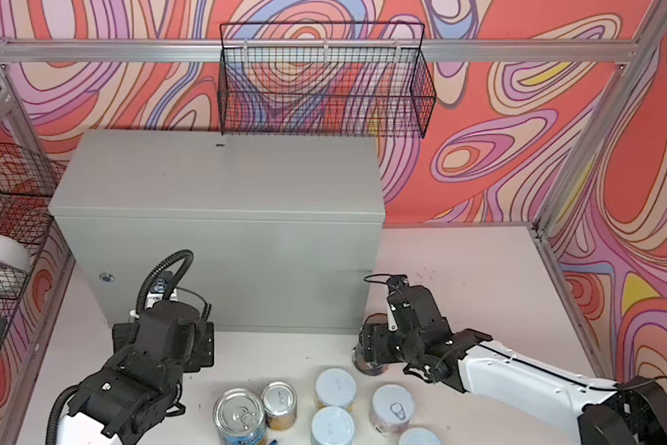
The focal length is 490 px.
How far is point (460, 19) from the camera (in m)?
0.924
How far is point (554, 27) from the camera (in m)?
0.937
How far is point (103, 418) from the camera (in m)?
0.500
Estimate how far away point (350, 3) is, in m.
0.895
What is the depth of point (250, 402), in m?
0.825
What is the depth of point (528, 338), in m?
1.038
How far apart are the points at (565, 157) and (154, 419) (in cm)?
108.9
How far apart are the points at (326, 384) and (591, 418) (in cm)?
48.8
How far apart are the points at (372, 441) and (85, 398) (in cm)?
55.1
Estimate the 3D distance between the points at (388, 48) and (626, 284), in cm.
66.6
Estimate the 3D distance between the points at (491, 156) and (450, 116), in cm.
16.5
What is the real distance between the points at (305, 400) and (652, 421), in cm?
55.9
